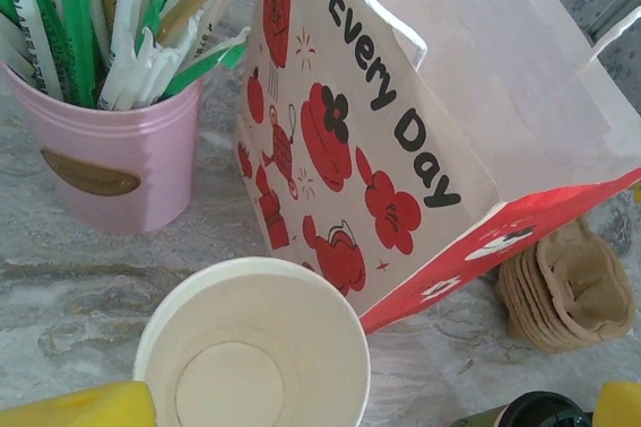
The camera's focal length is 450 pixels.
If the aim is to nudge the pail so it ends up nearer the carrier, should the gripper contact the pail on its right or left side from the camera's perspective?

left

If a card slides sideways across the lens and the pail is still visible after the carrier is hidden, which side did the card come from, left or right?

right

